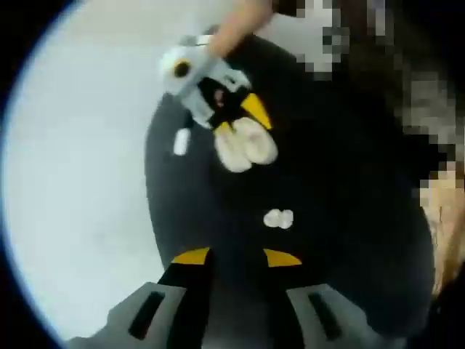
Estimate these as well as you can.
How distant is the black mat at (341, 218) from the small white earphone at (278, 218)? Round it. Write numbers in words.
seven centimetres
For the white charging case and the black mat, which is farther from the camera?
the white charging case
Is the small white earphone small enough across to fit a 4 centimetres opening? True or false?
true
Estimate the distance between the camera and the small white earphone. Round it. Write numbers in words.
sixteen centimetres
